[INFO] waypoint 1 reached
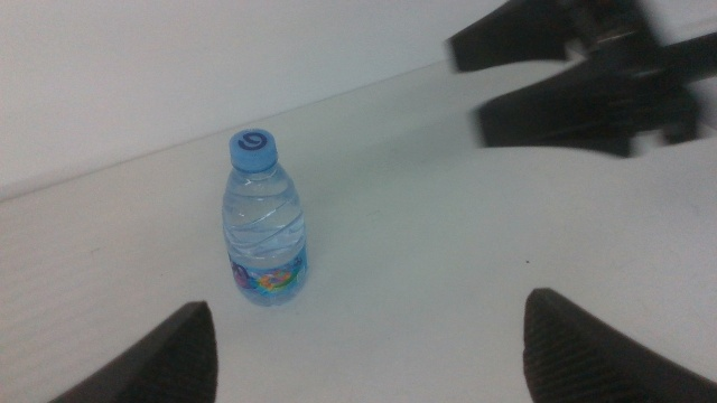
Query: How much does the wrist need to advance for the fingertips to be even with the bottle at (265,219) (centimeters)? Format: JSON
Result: {"value_cm": 24.8}
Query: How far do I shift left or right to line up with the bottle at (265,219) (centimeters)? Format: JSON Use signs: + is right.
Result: {"right_cm": -7.2}
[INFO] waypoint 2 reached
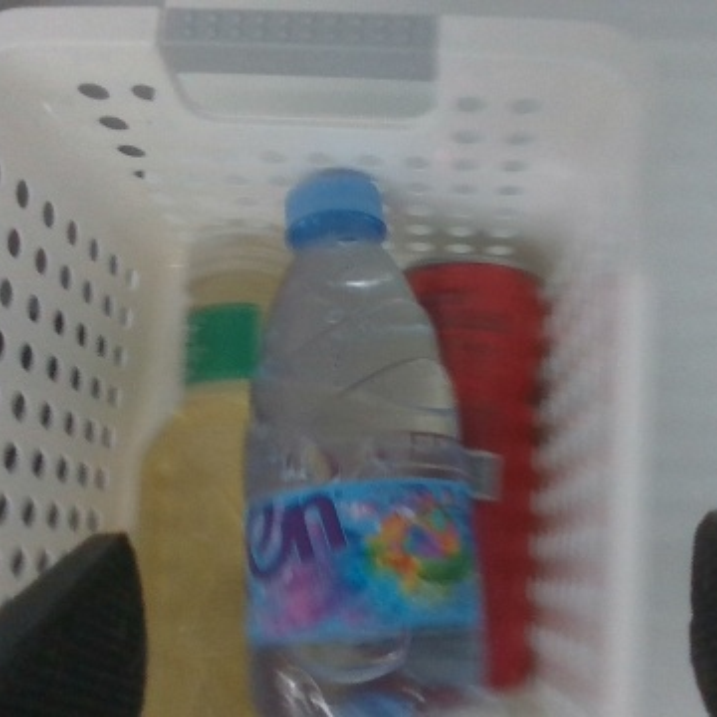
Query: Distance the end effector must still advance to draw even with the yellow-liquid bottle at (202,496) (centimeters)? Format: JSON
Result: {"value_cm": 16.3}
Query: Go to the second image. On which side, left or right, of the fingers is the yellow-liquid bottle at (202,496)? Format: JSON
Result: {"value": "left"}
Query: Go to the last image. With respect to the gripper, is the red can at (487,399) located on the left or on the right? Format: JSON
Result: {"value": "right"}
